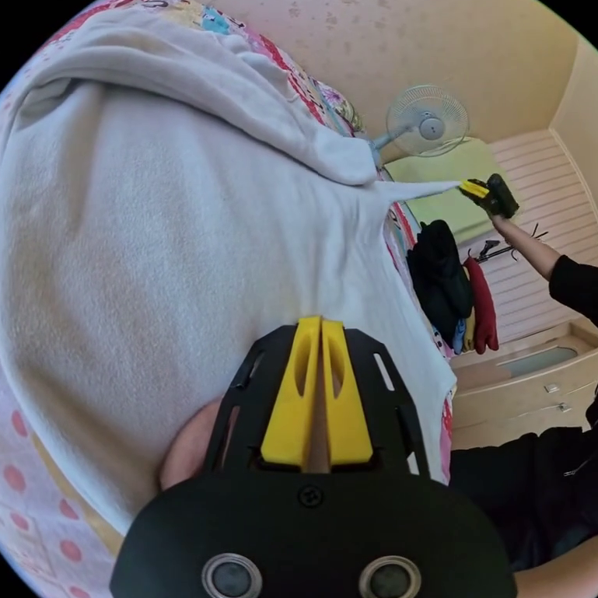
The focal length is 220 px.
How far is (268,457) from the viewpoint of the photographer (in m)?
0.06

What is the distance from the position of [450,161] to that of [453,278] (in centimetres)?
202.9

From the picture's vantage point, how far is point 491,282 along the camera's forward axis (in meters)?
1.91

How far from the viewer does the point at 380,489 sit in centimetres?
4.0

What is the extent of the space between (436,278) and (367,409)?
0.68 metres

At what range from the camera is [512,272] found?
1.76 m

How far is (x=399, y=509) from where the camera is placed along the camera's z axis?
34mm

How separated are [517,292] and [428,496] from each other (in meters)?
3.05

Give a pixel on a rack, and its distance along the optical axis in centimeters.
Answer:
[489, 254], 171.7 centimeters

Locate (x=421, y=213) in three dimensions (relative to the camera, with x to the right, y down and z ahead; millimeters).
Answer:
(1191, -885, 1902)

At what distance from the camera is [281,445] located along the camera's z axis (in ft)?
0.20

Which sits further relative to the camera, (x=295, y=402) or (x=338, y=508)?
(x=295, y=402)

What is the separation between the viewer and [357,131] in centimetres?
116.0

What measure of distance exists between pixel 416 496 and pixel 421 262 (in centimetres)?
77.2

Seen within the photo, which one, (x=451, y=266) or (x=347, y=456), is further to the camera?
(x=451, y=266)

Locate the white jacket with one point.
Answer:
(162, 217)

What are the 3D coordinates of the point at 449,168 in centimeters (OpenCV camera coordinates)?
(145.8, -138.3, 169.9)

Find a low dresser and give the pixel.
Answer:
(536, 380)

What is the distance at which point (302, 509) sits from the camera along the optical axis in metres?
0.04
